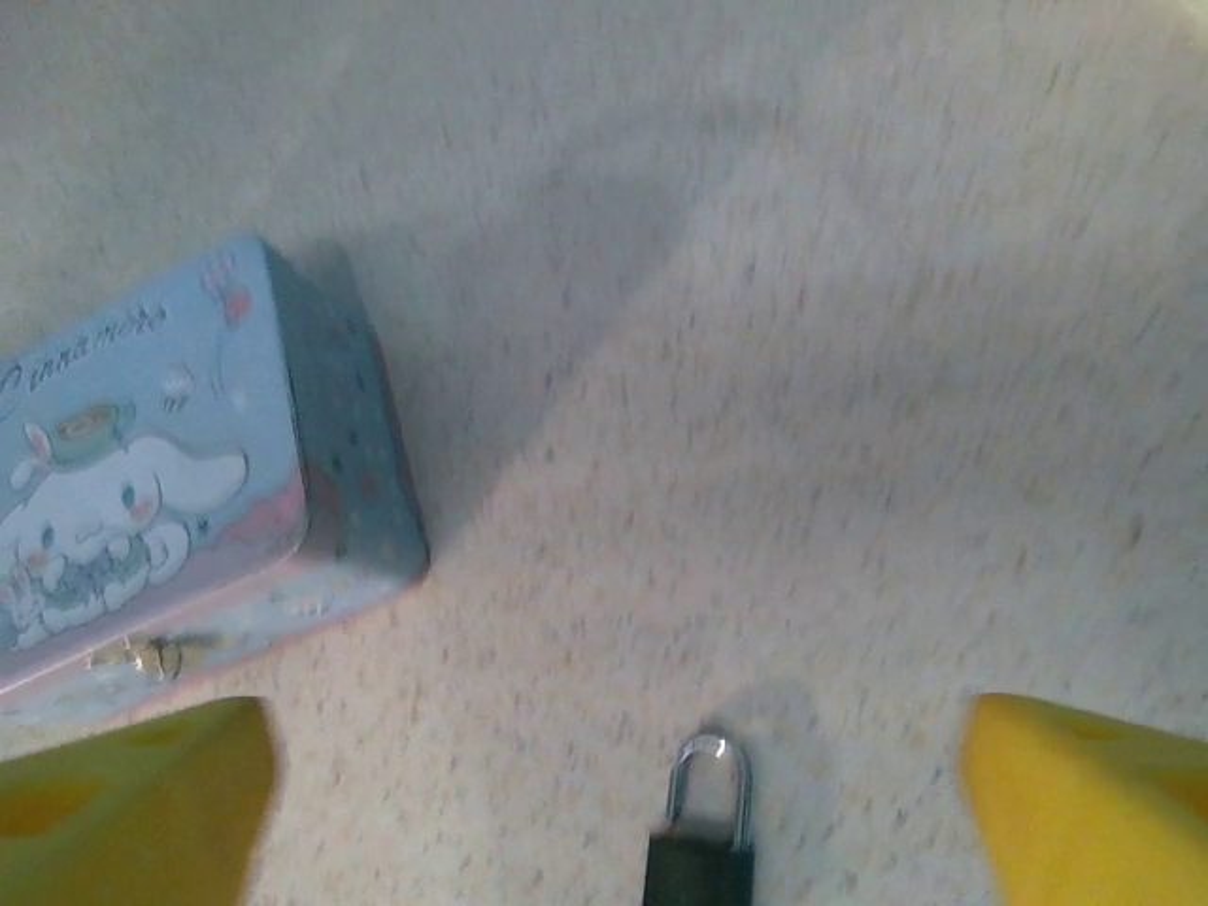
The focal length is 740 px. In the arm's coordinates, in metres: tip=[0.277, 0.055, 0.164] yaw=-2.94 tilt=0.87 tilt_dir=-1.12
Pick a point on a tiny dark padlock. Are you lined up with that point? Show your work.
Tiny dark padlock: pixel (699, 859)
Spot straight below the gripper: (752, 744)
Error right in the picture ≈ -0.017 m
Error up in the picture ≈ -0.031 m
Picture right, in the arm's axes = (cos(yaw), sin(yaw)) = (cos(-2.94), sin(-2.94)) = (-0.980, -0.200)
Picture up, in the arm's axes = (-sin(yaw), cos(yaw)) = (0.200, -0.980)
Move = error right * picture right + error up * picture up = -0.017 * (-0.980, -0.200) + (-0.031) * (0.200, -0.980) = (0.010, 0.034) m
New position = tip + move = (0.277, 0.055) + (0.010, 0.034) = (0.287, 0.089) m
Distance to move = sqrt(0.010^2 + 0.034^2) = 0.035 m
Lined up (within 0.02 m)? 0.035 >= 0.02, so no
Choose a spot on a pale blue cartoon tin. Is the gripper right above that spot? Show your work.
Pale blue cartoon tin: pixel (208, 499)
Spot straight below the gripper: (752, 744)
Error right in the picture ≈ -0.155 m
Error up in the picture ≈ 0.071 m
Picture right, in the arm's axes = (cos(yaw), sin(yaw)) = (cos(-2.94), sin(-2.94)) = (-0.980, -0.200)
Picture up, in the arm's axes = (-sin(yaw), cos(yaw)) = (0.200, -0.980)
Move = error right * picture right + error up * picture up = -0.155 * (-0.980, -0.200) + 0.071 * (0.200, -0.980) = (0.166, -0.039) m
New position = tip + move = (0.277, 0.055) + (0.166, -0.039) = (0.443, 0.016) m
Distance to move = sqrt(0.166^2 + (-0.039)^2) = 0.171 m
Lined up (within 0.02 m)? 0.171 >= 0.02, so no
